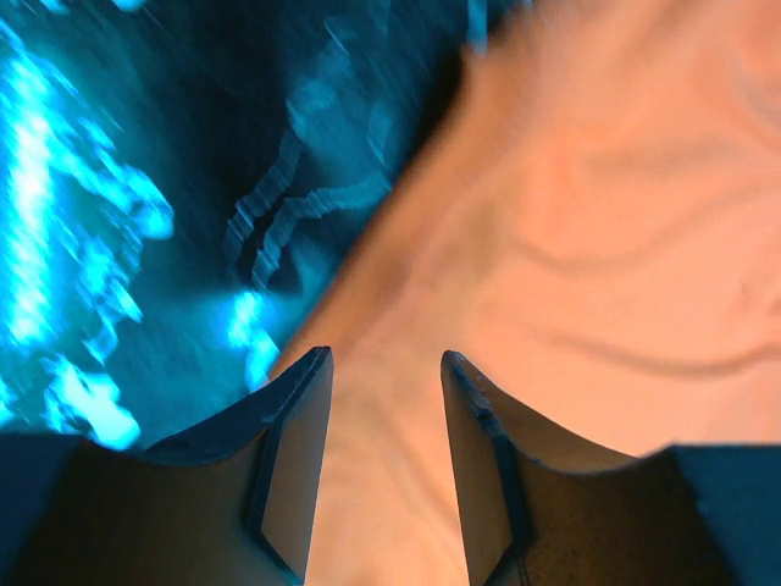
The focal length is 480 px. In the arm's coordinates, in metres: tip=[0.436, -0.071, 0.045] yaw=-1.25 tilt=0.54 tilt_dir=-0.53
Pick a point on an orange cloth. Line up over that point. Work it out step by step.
Orange cloth: at (579, 237)
Going straight down, the gripper lands at: (350, 307)
Gap right in the picture ≈ 0.103 m
Gap up in the picture ≈ 0.013 m
Picture right, in the arm's axes = (cos(yaw), sin(yaw)) = (cos(-1.25), sin(-1.25)) = (0.315, -0.949)
Picture up, in the arm's axes = (-sin(yaw), cos(yaw)) = (0.949, 0.315)
Move = gap right × picture right + gap up × picture up = 0.103 × (0.315, -0.949) + 0.013 × (0.949, 0.315) = (0.045, -0.094) m
Goal = tip + move = (0.436, -0.071) + (0.045, -0.094) = (0.481, -0.165) m
Length of the move = √(0.045² + (-0.094)²) = 0.104 m
Lined up before the move (within 0.02 m)? 0.104 ≥ 0.02, so no
